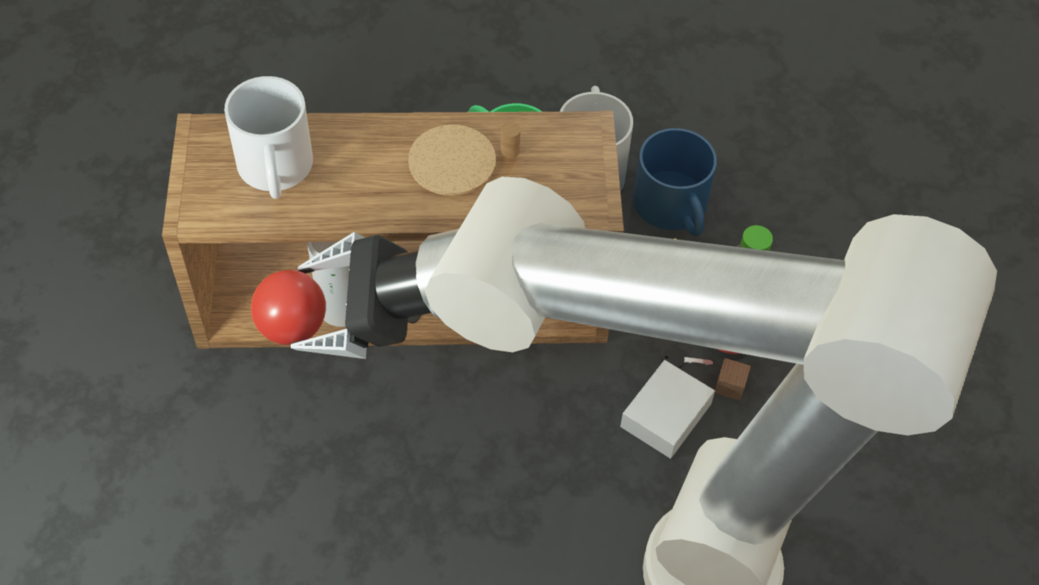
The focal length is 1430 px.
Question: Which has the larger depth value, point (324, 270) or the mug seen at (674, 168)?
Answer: The mug seen at (674, 168) is more distant.

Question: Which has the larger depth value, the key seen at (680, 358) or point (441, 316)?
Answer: The key seen at (680, 358) is more distant.

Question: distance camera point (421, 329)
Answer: Maybe 158 cm.

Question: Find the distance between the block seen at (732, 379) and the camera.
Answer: I'd say 154 cm.

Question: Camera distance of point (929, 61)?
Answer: About 184 cm.

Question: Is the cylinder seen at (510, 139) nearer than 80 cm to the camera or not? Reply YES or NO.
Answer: NO.

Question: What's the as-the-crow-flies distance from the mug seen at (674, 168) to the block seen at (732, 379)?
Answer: roughly 31 cm

